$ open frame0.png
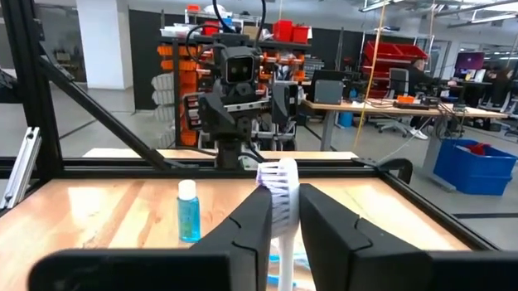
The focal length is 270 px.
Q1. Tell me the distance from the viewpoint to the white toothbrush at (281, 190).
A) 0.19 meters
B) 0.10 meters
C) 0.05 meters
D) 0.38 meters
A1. B) 0.10 meters

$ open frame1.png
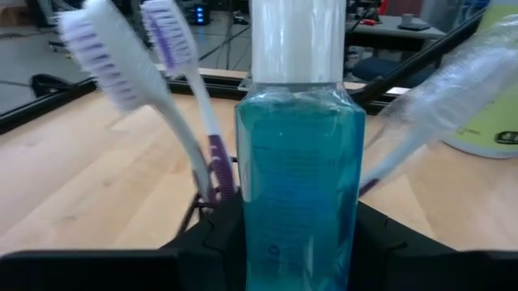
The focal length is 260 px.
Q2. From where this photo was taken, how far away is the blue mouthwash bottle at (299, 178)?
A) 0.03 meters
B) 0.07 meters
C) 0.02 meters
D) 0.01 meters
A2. B) 0.07 meters

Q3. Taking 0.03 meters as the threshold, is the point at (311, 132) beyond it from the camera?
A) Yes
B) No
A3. A) Yes

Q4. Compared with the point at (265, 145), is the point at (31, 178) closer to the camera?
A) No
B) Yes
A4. A) No

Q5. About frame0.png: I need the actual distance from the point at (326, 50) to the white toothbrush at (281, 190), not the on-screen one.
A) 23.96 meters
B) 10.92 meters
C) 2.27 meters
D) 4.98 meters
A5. D) 4.98 meters

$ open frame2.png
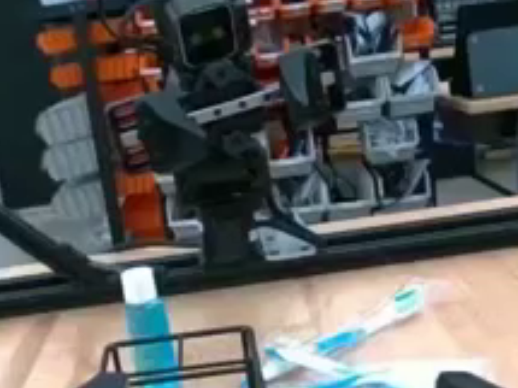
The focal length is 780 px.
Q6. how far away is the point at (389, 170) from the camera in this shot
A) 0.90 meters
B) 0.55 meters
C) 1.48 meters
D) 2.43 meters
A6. D) 2.43 meters

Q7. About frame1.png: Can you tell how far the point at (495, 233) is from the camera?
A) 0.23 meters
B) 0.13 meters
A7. A) 0.23 meters

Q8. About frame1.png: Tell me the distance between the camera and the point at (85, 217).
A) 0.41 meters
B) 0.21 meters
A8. B) 0.21 meters

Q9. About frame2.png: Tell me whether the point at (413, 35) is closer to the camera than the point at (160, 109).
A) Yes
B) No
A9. B) No

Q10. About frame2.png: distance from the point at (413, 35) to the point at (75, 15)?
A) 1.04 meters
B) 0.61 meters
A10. A) 1.04 meters

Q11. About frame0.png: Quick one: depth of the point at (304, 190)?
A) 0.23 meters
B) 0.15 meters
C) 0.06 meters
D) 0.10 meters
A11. D) 0.10 meters

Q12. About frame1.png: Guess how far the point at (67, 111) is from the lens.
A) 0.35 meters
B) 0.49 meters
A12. A) 0.35 meters

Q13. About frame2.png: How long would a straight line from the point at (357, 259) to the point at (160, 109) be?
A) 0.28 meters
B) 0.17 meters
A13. A) 0.28 meters

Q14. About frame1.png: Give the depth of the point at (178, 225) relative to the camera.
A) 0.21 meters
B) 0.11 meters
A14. A) 0.21 meters

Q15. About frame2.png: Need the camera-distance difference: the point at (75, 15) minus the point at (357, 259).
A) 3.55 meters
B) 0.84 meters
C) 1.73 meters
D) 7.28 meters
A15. C) 1.73 meters

